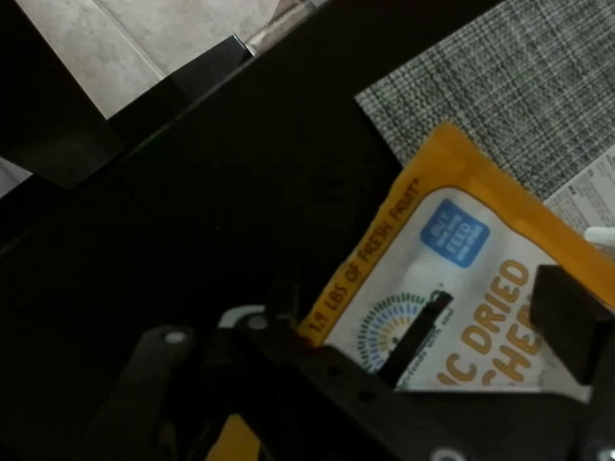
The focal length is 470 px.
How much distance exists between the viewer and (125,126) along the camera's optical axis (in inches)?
29.31

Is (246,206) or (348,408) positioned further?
(246,206)

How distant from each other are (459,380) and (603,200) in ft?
0.331

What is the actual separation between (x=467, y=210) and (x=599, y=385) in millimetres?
88

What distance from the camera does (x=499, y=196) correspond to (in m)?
0.168

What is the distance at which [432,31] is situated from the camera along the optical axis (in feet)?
0.598

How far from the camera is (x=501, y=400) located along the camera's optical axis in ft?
0.300

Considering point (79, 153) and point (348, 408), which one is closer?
point (348, 408)

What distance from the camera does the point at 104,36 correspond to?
892mm

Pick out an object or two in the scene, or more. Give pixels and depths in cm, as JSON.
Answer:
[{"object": "packet", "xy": [457, 282], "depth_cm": 16.2}]

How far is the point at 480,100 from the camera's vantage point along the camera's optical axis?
0.183m

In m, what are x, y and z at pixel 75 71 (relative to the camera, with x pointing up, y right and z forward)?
(0.292, -0.424, 0.881)

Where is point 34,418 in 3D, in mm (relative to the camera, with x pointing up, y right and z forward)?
(-59, -85, 150)

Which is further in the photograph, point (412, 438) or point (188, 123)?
point (188, 123)

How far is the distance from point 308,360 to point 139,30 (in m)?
0.959

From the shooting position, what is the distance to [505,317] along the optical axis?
0.160 metres

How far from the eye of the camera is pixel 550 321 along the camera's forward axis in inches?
5.89

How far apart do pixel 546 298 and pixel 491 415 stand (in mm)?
80
